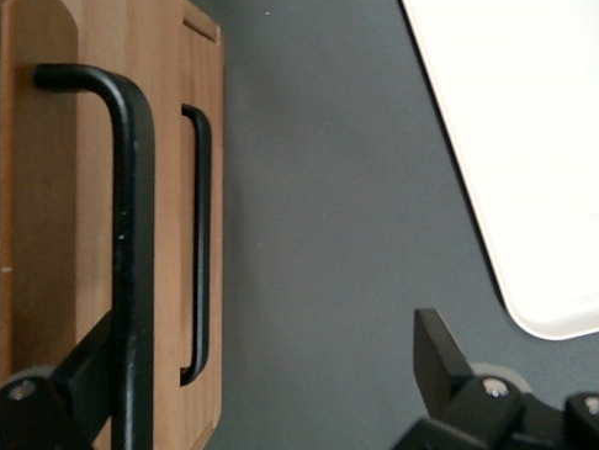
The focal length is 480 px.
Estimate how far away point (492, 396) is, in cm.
9.2
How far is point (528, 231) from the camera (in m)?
0.370
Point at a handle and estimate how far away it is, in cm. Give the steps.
Position in the image: (201, 243)
Opposite edges: (195, 379), (196, 107)
Span in pixels = sqrt((196 - 195)^2 + (379 - 107)^2) = 272 px
Actual span: about 16.2 cm
Distance = focal length * actual span / span in pixels = 480 * 16.2 / 272 = 28.6 cm
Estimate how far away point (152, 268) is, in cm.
13.9
